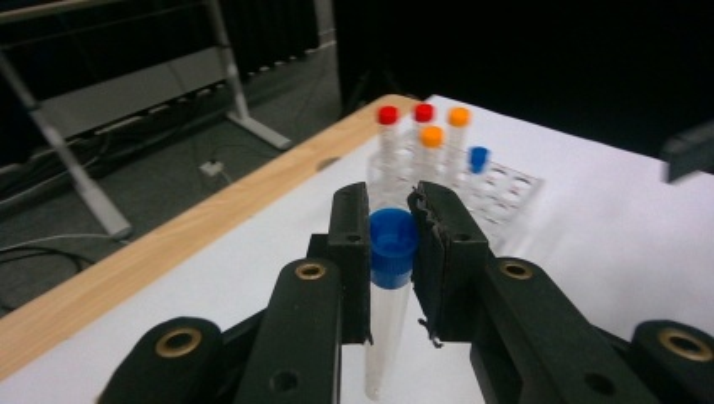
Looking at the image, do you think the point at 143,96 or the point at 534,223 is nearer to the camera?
the point at 534,223

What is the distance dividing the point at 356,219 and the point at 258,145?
171.4 cm

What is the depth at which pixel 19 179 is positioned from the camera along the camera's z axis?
1.590 m

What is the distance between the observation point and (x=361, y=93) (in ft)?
5.279

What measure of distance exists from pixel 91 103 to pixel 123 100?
11.4cm

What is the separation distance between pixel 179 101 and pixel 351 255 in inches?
91.08

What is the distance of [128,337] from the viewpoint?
12.55 inches

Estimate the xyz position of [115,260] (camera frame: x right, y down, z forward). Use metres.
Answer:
(-0.277, 0.066, 0.416)

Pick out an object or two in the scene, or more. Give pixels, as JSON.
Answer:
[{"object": "blue-capped tube", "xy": [388, 285]}]

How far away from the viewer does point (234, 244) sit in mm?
398

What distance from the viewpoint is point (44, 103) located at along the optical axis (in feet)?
4.250

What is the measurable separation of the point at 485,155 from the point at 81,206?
166.6 centimetres

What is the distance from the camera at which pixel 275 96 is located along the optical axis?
211.8 centimetres

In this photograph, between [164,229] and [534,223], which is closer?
[534,223]

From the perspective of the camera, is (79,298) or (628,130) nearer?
(79,298)

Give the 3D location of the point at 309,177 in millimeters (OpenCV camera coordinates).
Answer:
(-68, -35, 518)

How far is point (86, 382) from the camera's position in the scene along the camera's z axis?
0.291 m

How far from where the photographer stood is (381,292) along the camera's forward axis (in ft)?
0.333
